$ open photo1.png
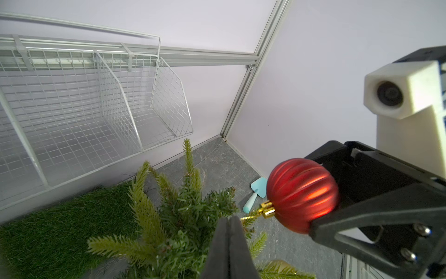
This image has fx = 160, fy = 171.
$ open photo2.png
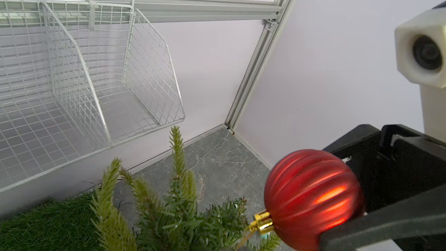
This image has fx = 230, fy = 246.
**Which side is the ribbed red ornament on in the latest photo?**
right

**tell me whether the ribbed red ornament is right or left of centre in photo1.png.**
right

